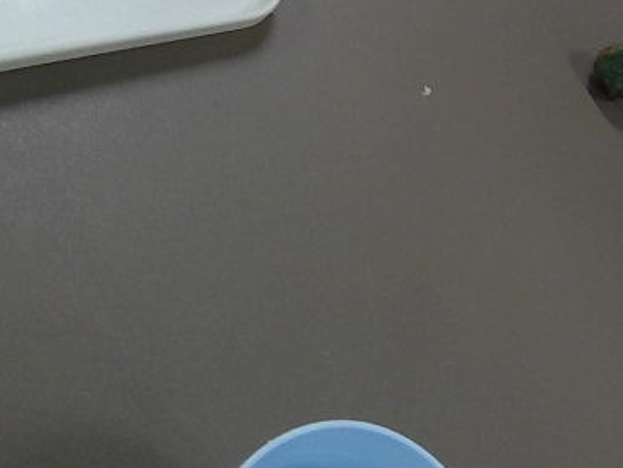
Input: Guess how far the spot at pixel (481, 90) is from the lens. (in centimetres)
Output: The spot at pixel (481, 90) sits about 39.7 cm away.
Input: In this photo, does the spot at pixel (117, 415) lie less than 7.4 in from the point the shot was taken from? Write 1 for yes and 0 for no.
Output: 0
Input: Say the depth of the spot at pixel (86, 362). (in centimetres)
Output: 26.0 cm or so.
